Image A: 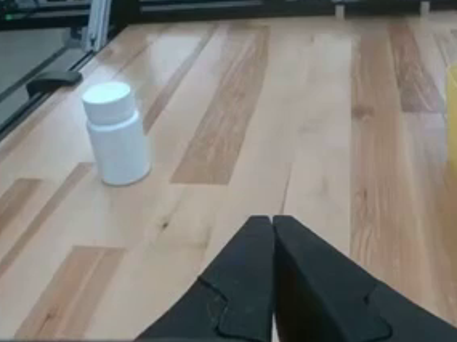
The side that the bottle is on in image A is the left.
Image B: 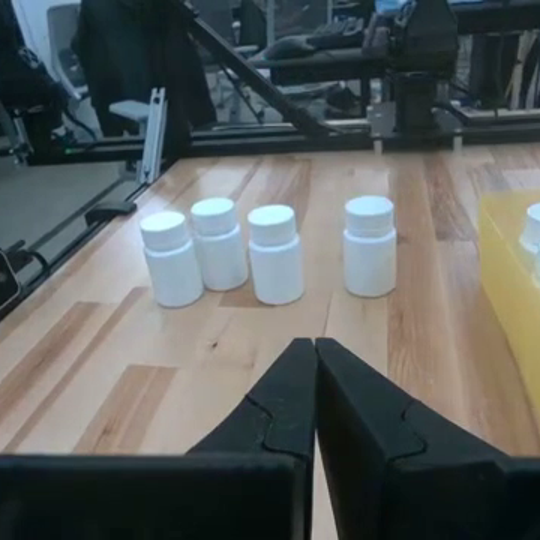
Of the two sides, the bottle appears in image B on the right.
